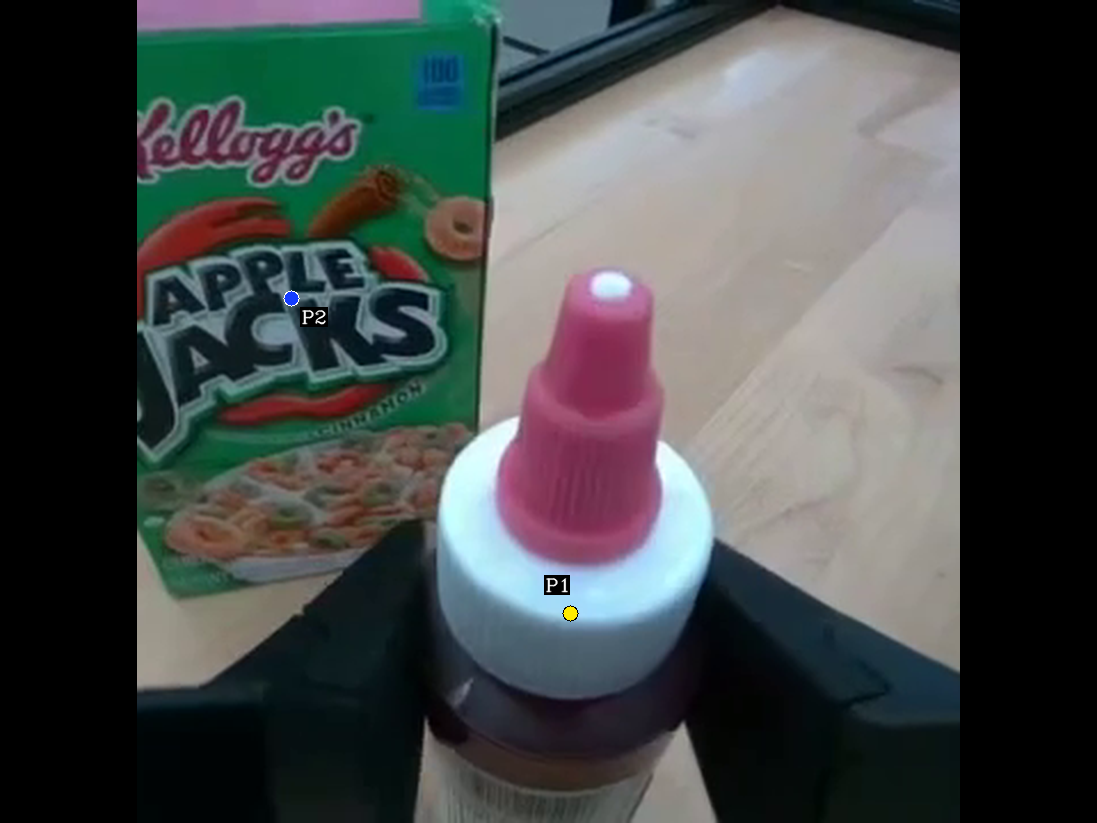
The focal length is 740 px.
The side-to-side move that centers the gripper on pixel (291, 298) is 1.6 inches left.
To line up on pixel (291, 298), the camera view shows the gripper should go up.
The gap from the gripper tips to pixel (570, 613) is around 1.6 inches.
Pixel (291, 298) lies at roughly 4.7 inches from the camera.
